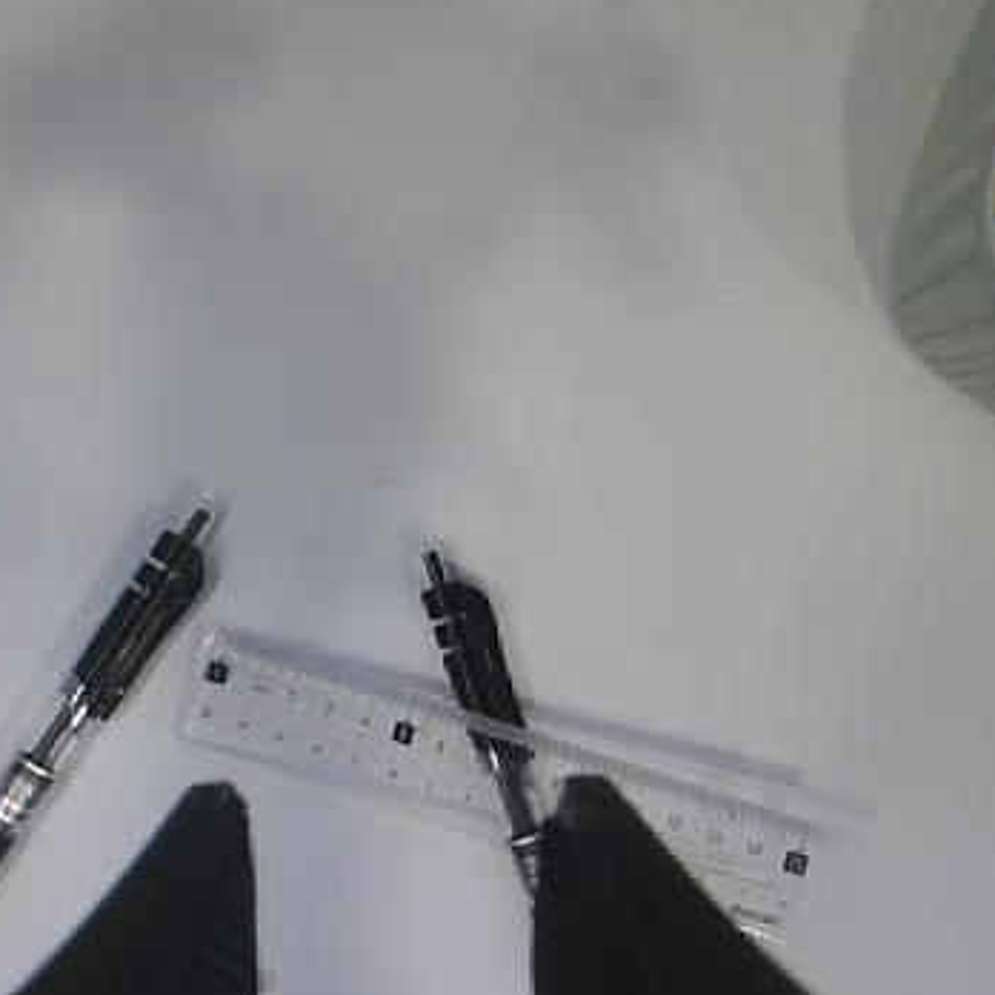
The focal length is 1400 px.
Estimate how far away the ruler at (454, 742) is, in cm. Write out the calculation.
Actual size ≈ 17.1 cm
Edge pixels: (197, 653), (832, 873)
Apparent size = √((832 - 197)² + (873 - 653)²) = 672 px
Depth = focal length · actual size / apparent size = 1400 · 17.1 / 672 = 35.6 cm
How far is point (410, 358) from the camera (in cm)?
36.1
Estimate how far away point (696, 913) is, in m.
0.094
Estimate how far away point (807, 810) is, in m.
0.358
